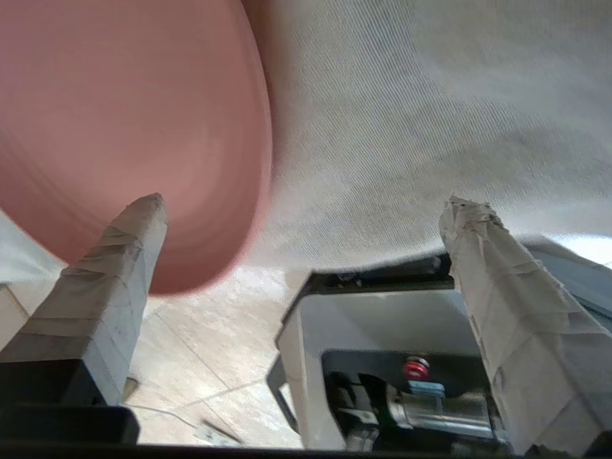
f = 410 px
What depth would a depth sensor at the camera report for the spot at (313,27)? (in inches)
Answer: ~5.1 inches
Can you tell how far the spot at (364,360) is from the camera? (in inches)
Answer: ~21.2 inches
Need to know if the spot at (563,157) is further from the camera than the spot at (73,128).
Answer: No
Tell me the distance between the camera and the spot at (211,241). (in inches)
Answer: ~7.2 inches
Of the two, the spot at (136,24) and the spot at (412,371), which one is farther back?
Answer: The spot at (412,371)
